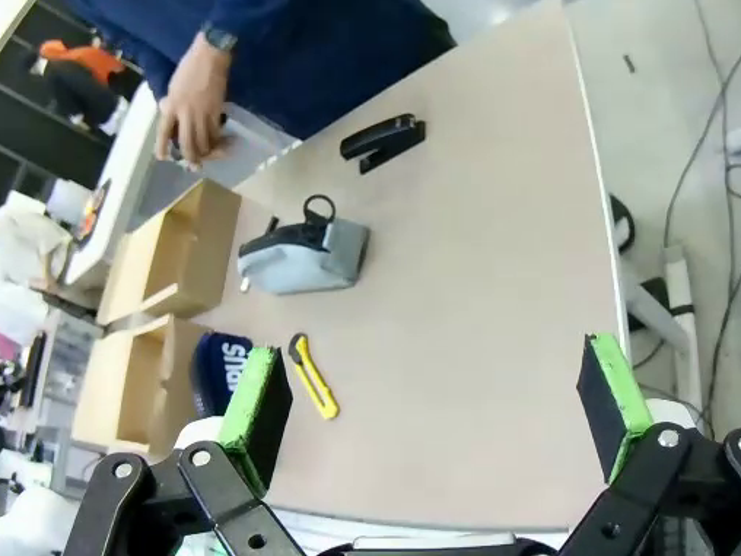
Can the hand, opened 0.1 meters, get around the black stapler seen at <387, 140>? yep
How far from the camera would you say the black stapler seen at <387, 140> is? 0.695 meters
